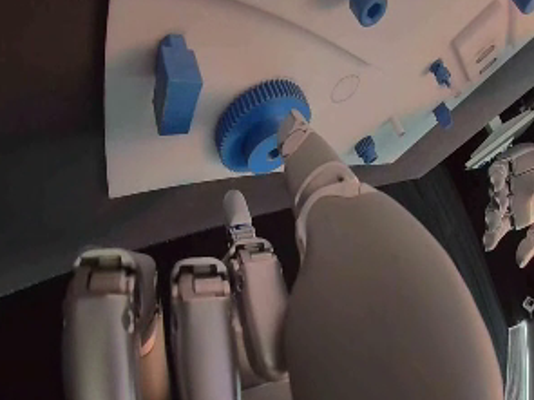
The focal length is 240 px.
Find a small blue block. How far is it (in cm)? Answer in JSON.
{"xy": [176, 84], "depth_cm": 6.5}
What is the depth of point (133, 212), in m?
0.146
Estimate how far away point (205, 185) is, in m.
0.170
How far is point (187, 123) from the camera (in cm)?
8.1
